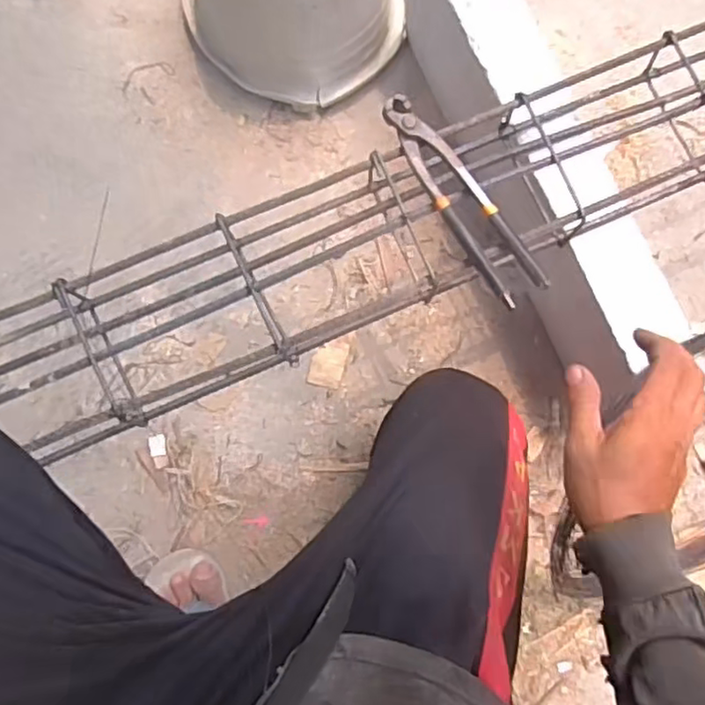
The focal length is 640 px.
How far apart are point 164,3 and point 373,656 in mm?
900

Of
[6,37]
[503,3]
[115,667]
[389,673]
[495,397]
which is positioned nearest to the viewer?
[115,667]

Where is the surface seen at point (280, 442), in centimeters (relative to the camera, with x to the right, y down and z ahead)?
(-9.0, 11.5, 81.6)

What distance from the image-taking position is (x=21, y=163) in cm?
89.3

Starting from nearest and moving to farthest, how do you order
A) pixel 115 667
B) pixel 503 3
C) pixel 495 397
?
pixel 115 667
pixel 495 397
pixel 503 3

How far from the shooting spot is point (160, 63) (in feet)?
3.031

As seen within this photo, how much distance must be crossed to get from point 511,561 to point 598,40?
0.773 m

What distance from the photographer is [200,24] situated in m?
0.898

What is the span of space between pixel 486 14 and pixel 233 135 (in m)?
0.370

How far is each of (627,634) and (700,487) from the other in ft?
1.668

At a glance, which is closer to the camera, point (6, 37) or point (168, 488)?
point (168, 488)

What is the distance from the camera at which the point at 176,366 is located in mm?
837

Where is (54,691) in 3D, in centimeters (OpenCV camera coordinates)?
(-18.3, 20.9, 39.8)

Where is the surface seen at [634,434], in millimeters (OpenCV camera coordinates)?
(190, 55, 415)

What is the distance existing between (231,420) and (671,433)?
54.5 cm

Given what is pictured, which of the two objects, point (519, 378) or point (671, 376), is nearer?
point (671, 376)

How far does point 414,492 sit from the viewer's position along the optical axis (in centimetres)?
52.9

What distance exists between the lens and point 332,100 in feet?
2.946

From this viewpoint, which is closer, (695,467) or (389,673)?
(389,673)

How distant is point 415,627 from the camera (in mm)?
481

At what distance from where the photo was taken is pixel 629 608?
38.2 cm

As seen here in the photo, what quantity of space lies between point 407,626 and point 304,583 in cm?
8.6

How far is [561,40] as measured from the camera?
929mm
